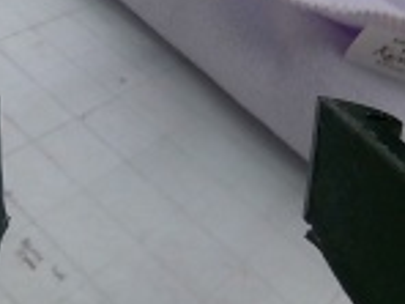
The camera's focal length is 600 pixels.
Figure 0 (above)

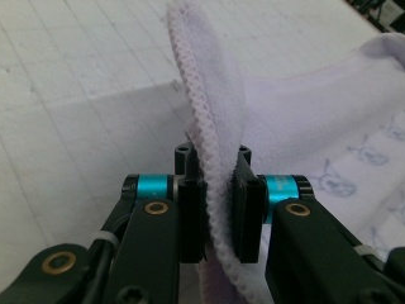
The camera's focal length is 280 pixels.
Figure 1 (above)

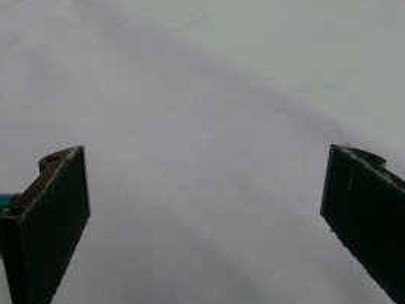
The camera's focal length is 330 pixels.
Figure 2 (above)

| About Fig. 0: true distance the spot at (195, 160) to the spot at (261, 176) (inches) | 0.9 |
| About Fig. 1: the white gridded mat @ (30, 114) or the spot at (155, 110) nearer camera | white gridded mat @ (30, 114) |
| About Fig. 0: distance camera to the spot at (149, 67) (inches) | 9.0 |
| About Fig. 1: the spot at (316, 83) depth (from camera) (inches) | 8.7 |
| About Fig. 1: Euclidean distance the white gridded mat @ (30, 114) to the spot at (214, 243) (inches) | 3.6 |
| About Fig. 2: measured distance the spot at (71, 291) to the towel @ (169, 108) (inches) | 5.0 |
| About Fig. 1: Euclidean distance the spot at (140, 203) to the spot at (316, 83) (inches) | 7.7 |
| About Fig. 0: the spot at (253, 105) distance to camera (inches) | 8.6 |
